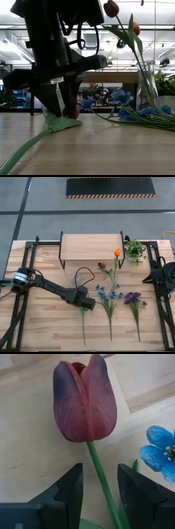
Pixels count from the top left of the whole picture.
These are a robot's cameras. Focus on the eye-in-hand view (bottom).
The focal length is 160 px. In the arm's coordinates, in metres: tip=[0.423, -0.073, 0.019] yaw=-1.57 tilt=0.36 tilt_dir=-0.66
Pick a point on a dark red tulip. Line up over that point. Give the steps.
Dark red tulip: pixel (85, 400)
Where the gripper would land: (101, 470)
Gap right in the picture ≈ -0.017 m
Gap up in the picture ≈ 0.042 m
Picture right, in the arm's axes = (cos(yaw), sin(yaw)) = (cos(-1.57), sin(-1.57)) = (0.001, -1.000)
Picture up, in the arm's axes = (-sin(yaw), cos(yaw)) = (1.000, 0.001)
Move = gap right * picture right + gap up * picture up = -0.017 * (0.001, -1.000) + 0.042 * (1.000, 0.001) = (0.042, 0.017) m
Goal = tip + move = (0.423, -0.073) + (0.042, 0.017) = (0.465, -0.056) m
Distance to move = sqrt(0.042^2 + 0.017^2) = 0.045 m
Lined up to begin with (within 0.02 m)? 0.045 >= 0.02, so no
